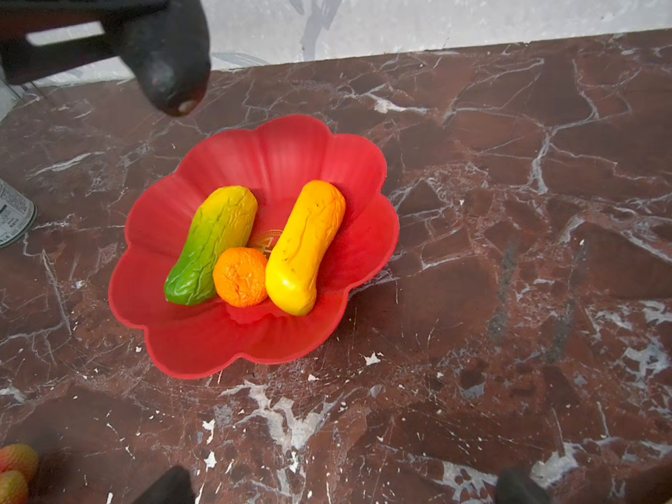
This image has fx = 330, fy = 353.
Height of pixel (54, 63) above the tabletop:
19 cm.
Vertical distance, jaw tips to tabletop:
15 cm.
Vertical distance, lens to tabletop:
25 cm.
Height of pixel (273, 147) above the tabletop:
4 cm.
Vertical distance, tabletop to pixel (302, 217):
5 cm.
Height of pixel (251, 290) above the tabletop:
4 cm.
